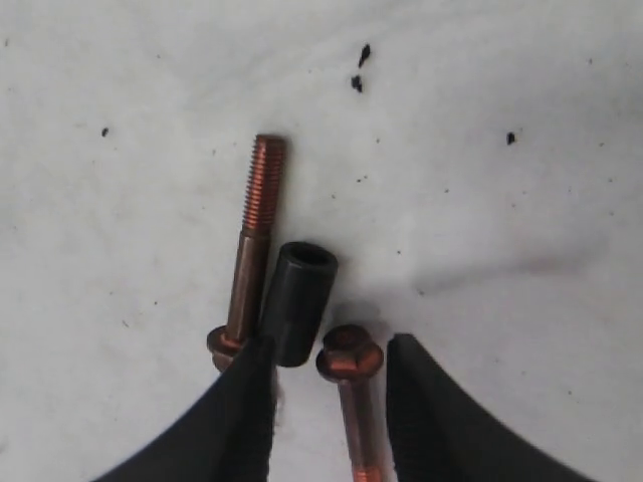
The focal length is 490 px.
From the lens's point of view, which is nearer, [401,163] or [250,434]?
[250,434]

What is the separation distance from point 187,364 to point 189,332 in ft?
0.044

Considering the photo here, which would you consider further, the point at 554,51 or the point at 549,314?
the point at 549,314

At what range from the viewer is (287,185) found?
0.144 meters

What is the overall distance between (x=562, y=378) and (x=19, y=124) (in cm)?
18.0

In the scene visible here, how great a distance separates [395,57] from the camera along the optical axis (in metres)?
0.125

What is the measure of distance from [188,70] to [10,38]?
56 mm

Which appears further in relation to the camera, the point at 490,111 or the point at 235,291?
the point at 235,291

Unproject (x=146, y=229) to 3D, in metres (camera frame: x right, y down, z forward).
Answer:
(-0.059, 0.003, 0.159)

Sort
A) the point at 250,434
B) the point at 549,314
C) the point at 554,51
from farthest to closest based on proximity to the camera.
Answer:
the point at 549,314
the point at 554,51
the point at 250,434

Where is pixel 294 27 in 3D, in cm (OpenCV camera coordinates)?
(-0.9, -5.0, 12.8)

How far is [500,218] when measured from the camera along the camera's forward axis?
0.436 feet

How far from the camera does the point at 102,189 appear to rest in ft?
0.511

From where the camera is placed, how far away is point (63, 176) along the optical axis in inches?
6.19

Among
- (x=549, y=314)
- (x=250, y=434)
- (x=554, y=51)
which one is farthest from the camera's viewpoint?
(x=549, y=314)

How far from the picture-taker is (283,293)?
0.140 meters

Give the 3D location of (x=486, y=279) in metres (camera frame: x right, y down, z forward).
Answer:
(0.045, 0.017, 0.139)

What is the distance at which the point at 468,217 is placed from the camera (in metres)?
0.135

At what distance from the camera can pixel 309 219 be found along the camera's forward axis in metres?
0.146

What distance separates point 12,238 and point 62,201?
2.8cm

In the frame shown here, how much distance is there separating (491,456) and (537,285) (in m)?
0.076

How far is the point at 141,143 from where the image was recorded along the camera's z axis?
0.148 m

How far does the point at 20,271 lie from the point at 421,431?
0.160 metres
